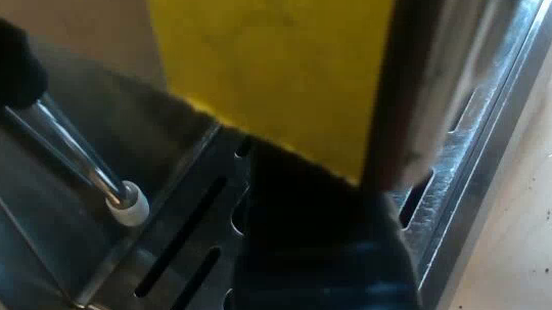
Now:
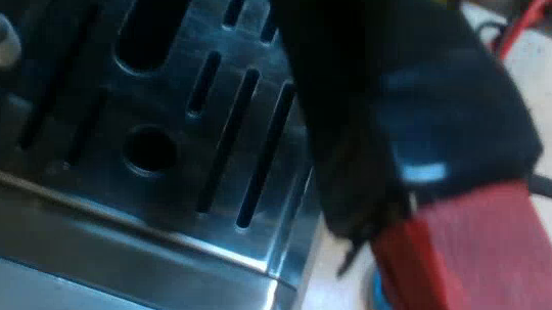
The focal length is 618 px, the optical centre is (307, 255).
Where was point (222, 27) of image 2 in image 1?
hidden
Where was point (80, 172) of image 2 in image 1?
out of view
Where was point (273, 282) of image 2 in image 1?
out of view
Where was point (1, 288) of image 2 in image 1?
out of view
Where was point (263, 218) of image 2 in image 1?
out of view
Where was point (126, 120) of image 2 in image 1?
[232, 276]
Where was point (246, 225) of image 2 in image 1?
out of view
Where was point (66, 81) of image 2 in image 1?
[187, 241]
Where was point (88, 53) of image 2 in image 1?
[209, 218]
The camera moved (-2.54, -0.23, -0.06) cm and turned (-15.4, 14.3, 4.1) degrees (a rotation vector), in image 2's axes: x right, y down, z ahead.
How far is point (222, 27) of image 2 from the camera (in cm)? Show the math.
Match in image 1: hidden, so can't triangulate
Depth ~ 24.6 cm
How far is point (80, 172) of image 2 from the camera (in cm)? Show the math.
Match in image 1: out of view, so can't triangulate
Depth ~ 21.7 cm
